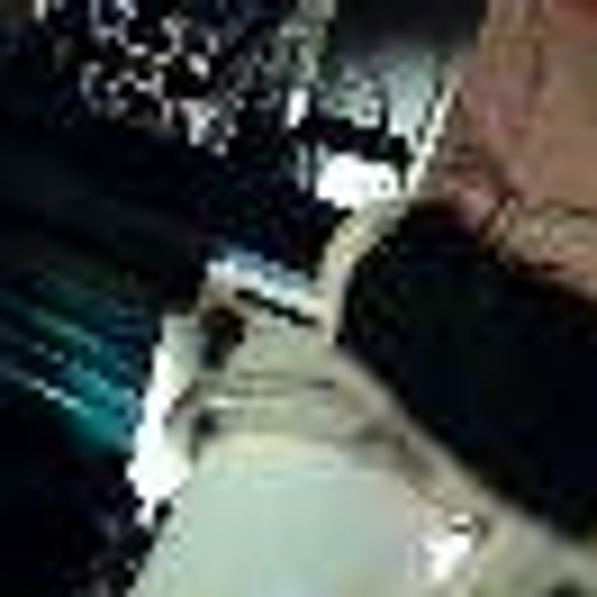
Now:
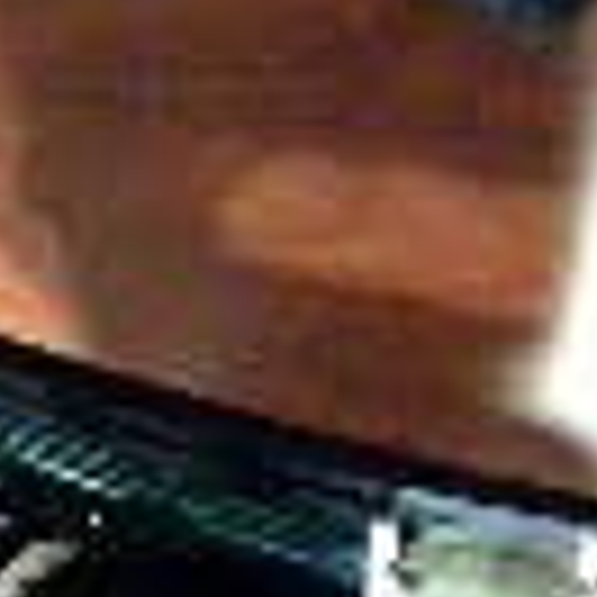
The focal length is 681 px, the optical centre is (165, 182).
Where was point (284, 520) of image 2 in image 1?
[28, 314]
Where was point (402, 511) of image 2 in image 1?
[214, 295]
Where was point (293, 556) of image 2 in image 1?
[36, 386]
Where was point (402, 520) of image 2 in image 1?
[213, 315]
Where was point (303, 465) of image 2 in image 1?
[70, 198]
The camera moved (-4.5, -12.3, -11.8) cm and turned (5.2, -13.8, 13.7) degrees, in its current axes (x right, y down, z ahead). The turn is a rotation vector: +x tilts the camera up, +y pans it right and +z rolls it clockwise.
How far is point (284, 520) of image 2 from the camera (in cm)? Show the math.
In image 1: (28, 314)
Lens distortion: too large to triangulate
Estimated depth ~ 38.5 cm
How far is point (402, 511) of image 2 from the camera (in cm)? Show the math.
In image 1: (214, 295)
Lens distortion: too large to triangulate
Estimated depth ~ 31.6 cm
